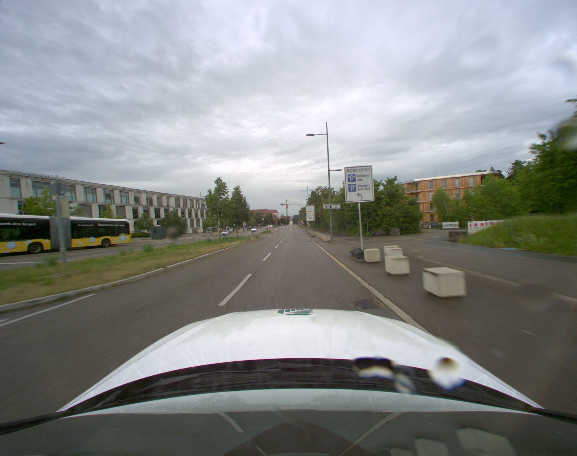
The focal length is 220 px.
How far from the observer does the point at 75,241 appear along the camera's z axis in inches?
855

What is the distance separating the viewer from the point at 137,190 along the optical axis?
62599mm

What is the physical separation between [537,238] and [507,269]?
586cm

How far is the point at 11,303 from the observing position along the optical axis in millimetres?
4480

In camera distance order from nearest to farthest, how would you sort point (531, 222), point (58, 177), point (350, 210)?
point (531, 222)
point (350, 210)
point (58, 177)

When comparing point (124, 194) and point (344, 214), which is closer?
point (344, 214)

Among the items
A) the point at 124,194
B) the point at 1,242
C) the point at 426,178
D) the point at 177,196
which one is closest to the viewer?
the point at 1,242

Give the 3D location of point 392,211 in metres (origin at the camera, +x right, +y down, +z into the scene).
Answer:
(10.32, -1.55, 22.24)

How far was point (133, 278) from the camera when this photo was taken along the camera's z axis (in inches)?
258

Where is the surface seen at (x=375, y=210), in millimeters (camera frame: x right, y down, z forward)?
(9381, -1777, 24358)

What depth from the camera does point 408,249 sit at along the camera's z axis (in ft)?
37.0

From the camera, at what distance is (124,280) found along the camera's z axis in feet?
20.6

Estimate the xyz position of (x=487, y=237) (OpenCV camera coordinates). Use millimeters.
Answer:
(10873, 582, 12030)

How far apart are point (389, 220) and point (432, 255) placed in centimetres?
1414

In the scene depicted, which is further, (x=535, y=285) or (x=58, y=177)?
(x=58, y=177)

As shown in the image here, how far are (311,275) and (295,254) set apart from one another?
199 inches

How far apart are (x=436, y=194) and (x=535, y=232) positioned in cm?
2791

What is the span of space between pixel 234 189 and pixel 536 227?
91.4 ft

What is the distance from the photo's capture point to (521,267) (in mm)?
6165

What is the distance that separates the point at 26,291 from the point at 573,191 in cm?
2178

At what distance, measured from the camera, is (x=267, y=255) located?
11.7m

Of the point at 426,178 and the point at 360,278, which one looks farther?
the point at 426,178

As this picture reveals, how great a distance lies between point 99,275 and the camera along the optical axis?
6623mm
